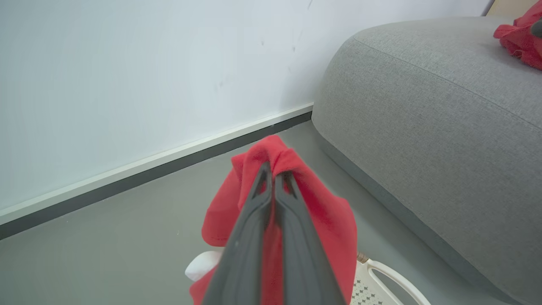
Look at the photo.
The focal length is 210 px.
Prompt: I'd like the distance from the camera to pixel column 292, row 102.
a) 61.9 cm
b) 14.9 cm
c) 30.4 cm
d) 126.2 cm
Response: a

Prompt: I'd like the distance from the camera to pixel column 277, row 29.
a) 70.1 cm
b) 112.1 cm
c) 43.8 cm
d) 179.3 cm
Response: c

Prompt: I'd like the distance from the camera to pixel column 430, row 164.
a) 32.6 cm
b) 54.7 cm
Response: a

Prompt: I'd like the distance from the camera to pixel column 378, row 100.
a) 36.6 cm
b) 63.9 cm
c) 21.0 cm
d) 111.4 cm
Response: a

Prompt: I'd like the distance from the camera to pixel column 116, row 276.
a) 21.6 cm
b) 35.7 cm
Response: b

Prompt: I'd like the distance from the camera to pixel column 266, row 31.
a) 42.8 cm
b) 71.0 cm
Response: a

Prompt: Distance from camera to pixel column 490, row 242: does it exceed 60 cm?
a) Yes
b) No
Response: b

